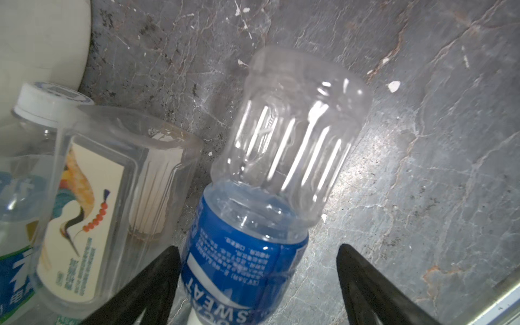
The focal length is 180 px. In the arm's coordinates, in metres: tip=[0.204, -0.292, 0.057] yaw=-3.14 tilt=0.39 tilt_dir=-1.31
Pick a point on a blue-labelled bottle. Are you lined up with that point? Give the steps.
Blue-labelled bottle: at (244, 253)
Spot straight below the gripper: (258, 259)
Gap right in the picture ≈ -0.004 m
Gap up in the picture ≈ 0.013 m
Picture right, in the arm's axes = (cos(yaw), sin(yaw)) = (cos(-3.14), sin(-3.14)) = (-1.000, -0.002)
Picture up, in the arm's axes = (-sin(yaw), cos(yaw)) = (0.002, -1.000)
Move = gap right × picture right + gap up × picture up = -0.004 × (-1.000, -0.002) + 0.013 × (0.002, -1.000) = (0.004, -0.013) m
New position = tip + move = (0.204, -0.292) + (0.004, -0.013) = (0.208, -0.305) m
Distance to move = √(0.004² + (-0.013)²) = 0.014 m
Lined up (within 0.02 m)? 0.014 < 0.02, so yes
